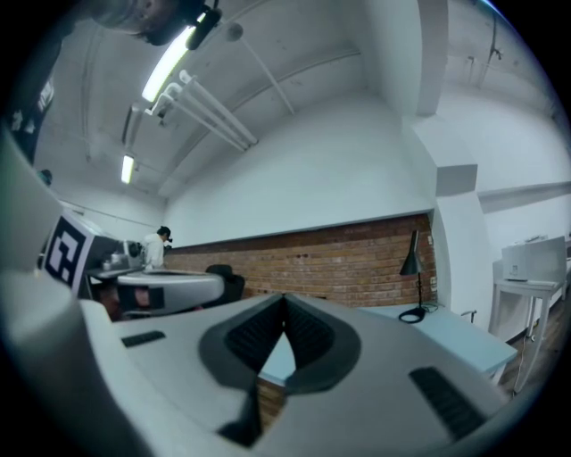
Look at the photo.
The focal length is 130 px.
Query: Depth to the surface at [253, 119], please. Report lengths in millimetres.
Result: 1605
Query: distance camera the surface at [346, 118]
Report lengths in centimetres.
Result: 109
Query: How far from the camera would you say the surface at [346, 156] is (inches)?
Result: 40
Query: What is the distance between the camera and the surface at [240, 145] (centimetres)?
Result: 168
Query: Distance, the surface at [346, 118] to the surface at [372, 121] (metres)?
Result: 0.27
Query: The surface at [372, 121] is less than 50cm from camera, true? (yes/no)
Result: no
